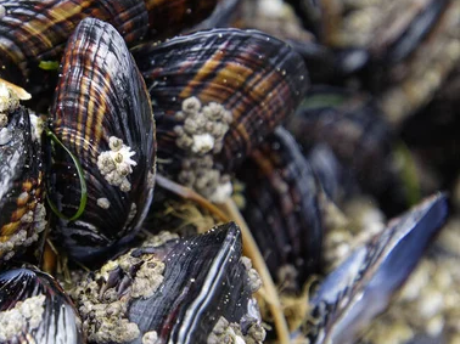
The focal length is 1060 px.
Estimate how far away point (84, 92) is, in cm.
30.2
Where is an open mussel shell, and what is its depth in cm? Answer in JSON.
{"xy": [100, 142], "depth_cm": 30.4}
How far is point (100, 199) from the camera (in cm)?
31.0
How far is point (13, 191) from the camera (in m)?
0.289
